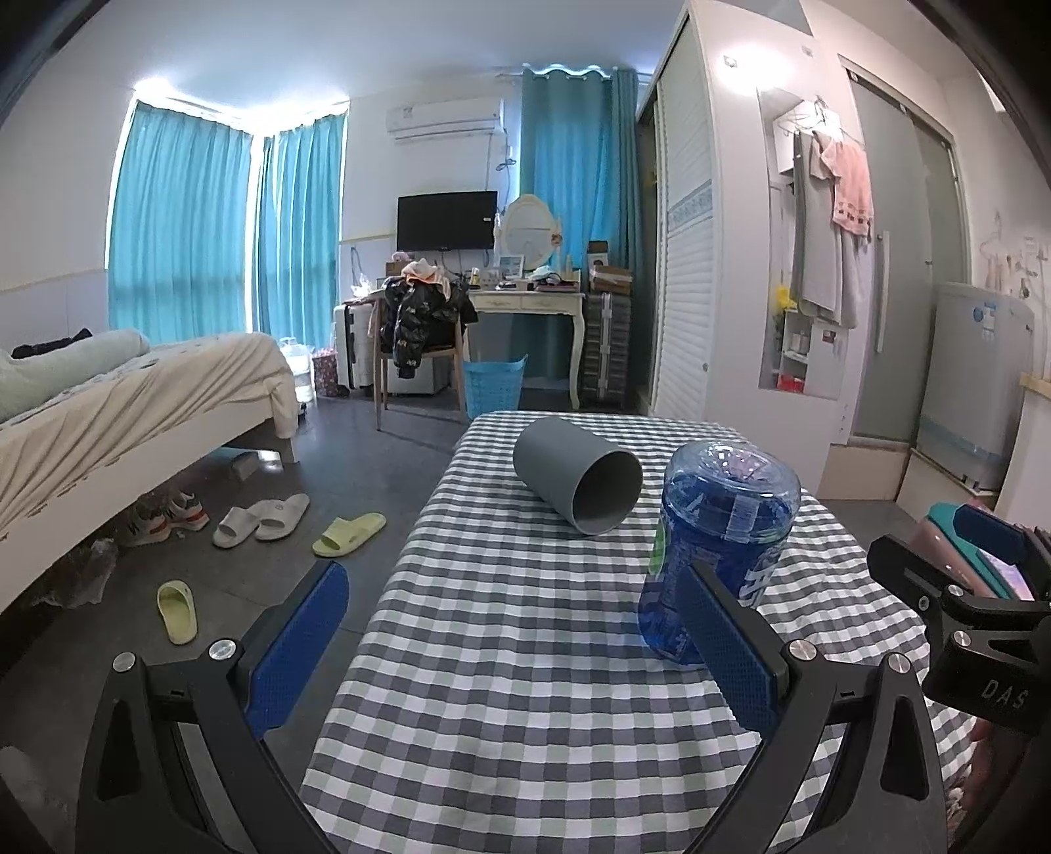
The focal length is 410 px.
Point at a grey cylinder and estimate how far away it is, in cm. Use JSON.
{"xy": [582, 470], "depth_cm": 28.0}
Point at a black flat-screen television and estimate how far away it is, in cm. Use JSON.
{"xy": [435, 221], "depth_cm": 249.8}
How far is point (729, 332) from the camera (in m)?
1.150
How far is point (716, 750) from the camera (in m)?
0.129
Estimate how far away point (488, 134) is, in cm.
225.1
